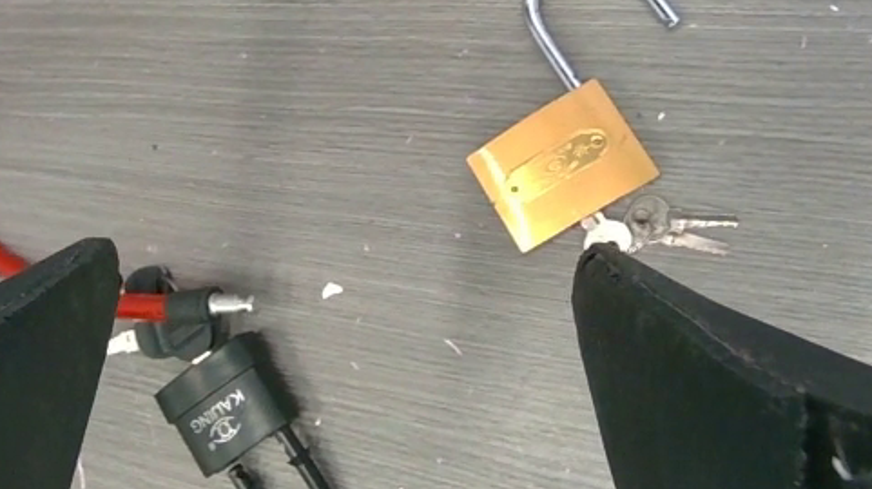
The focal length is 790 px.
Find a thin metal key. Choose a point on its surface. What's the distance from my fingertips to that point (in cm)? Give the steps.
Where the fingertips would meet: pixel (338, 260), depth ≈ 14.9 cm
Thin metal key: pixel (660, 227), depth ≈ 33.1 cm
Forward = object depth - fingertip depth = 33.1 - 14.9 = 18.2 cm
Right of the fingertips ≈ 13.2 cm
Down from the fingertips ≈ 0.8 cm
Total distance = √(forward² + right² + down²) = √(18.2² + 13.2² + 0.8²) = 22.5 cm
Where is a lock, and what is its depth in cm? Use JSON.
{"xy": [227, 404], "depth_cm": 36.5}
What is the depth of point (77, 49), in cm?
45.5
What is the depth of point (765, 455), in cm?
8.1
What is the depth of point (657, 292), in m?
0.112
